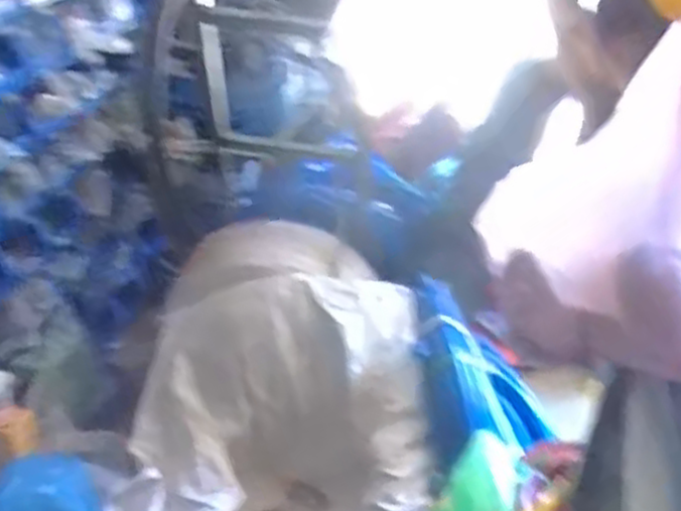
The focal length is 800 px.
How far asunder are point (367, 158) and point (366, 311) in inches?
25.05

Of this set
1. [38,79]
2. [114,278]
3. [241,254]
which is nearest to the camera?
[38,79]

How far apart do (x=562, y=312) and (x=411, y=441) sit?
108.6 centimetres

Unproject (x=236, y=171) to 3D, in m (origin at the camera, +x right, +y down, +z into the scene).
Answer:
(-0.311, -0.249, 2.414)

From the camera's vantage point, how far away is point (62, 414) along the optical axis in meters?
1.961

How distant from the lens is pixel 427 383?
1770 mm

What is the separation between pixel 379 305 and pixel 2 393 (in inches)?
35.12

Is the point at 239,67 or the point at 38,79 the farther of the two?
the point at 239,67

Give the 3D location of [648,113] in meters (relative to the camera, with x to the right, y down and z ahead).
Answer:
(0.276, -0.127, 0.711)

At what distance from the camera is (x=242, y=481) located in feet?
6.108

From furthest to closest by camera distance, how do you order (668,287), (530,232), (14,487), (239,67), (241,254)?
(239,67) → (241,254) → (14,487) → (530,232) → (668,287)

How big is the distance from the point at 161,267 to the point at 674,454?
1.939m

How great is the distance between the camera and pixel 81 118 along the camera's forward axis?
79.09 inches

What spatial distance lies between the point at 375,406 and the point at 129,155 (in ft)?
3.206

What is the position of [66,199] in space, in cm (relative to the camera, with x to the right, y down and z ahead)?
(-67.2, -13.7, 199.8)

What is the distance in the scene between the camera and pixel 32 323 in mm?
1936

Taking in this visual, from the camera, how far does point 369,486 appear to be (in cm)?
179.9

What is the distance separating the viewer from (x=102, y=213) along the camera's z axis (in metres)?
2.208

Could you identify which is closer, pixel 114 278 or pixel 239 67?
pixel 114 278

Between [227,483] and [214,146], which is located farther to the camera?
[214,146]

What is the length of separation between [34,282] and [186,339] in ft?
1.265

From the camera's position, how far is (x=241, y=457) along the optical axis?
1.874 m

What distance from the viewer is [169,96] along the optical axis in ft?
8.724
